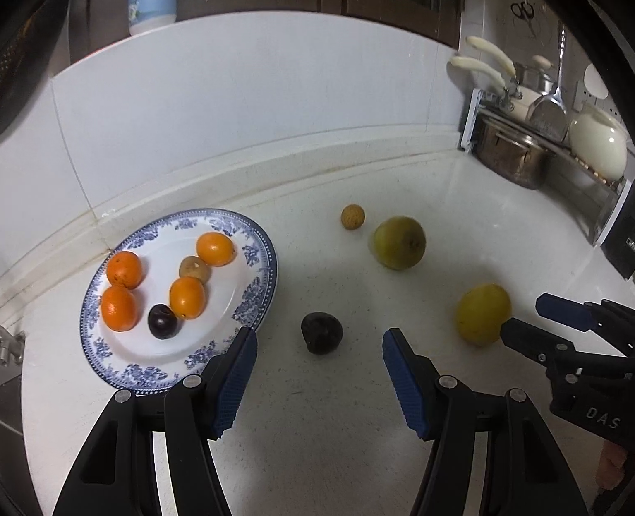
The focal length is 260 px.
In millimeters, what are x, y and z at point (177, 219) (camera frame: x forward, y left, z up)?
(270, 168, 48)

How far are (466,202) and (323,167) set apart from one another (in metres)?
0.222

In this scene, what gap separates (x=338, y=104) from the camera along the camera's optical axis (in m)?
0.318

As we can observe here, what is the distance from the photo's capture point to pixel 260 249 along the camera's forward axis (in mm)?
229

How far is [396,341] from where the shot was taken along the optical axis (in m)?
0.098

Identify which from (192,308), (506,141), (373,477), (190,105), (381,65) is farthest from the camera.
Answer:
(506,141)

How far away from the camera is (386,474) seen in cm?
10.8

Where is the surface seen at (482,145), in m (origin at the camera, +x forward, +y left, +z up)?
(0.434, -0.363, 0.251)

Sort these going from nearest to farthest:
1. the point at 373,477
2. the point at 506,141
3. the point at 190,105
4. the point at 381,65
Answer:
1. the point at 373,477
2. the point at 190,105
3. the point at 381,65
4. the point at 506,141

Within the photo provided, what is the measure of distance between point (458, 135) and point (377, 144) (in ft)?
0.874

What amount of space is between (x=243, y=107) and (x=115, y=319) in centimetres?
26.4

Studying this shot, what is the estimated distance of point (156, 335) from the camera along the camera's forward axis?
0.160 metres

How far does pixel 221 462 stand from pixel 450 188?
1.431 feet

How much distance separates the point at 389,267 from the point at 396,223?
45mm

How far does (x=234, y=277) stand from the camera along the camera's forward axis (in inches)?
8.52

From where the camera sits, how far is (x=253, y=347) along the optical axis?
107 millimetres

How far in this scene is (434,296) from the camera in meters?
0.207

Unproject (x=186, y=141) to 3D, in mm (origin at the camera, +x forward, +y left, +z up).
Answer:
(247, 154, 138)

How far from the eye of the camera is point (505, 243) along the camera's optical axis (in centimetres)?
26.1

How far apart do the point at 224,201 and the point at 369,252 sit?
19.5 centimetres

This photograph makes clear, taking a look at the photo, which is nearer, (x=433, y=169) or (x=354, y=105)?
(x=354, y=105)

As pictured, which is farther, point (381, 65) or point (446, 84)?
point (446, 84)

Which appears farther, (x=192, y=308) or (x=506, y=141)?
(x=506, y=141)
